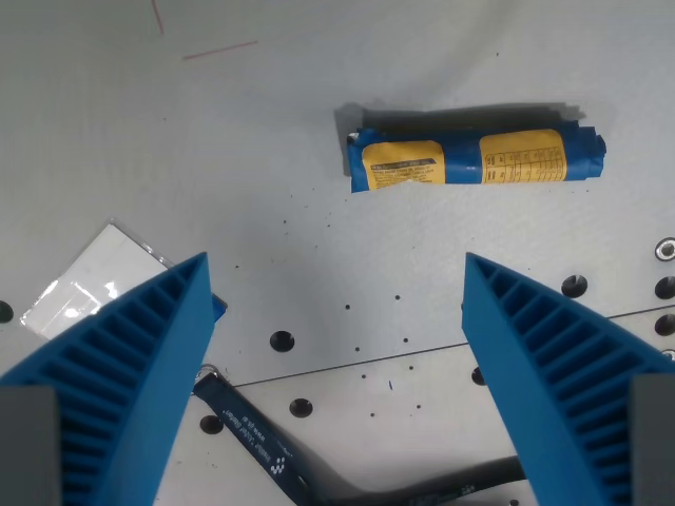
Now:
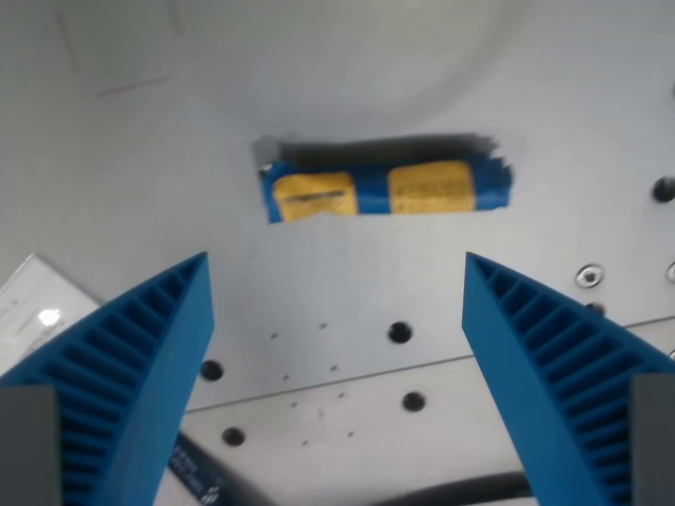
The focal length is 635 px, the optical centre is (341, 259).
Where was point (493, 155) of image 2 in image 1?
[581, 124]
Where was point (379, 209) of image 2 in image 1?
[468, 177]
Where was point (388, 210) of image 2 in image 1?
[478, 178]
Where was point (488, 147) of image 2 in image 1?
[577, 116]
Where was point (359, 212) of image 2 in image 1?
[447, 181]
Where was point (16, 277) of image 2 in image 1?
[93, 246]
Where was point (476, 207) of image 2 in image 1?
[566, 176]
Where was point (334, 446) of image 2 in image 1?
[401, 418]
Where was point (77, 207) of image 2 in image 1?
[158, 175]
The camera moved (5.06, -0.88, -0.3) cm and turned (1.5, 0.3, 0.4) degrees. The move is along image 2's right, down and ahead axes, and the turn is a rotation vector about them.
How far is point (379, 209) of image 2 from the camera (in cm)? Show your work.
In image 1: (468, 177)
Lens distortion: small
With the camera's turn undone = (468, 177) rotated by (-1.5, -0.3, -0.4) degrees = (464, 193)
Shift in x = 464 - 379 = 85 px
Pixels from centre = 464 - 341 = 123 px
Depth = (focal length * move right - pixels from centre * move ahead) / shift = (635 * 5.06 - 123 * (-0.3)) / 85 = (3213.1 - (-36.9)) / 85 = 3250 / 85 = 38.2 cm
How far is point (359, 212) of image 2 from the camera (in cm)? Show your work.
In image 1: (447, 181)
Lens distortion: small
With the camera's turn undone = (447, 181) rotated by (-1.5, -0.3, -0.4) degrees = (443, 197)
Shift in x = 443 - 359 = 84 px
Pixels from centre = 443 - 341 = 102 px
Depth = (focal length * move right - pixels from centre * move ahead) / shift = (635 * 5.06 - 102 * (-0.3)) / 84 = (3213.1 - (-30.6)) / 84 = 3243.7 / 84 = 38.6 cm
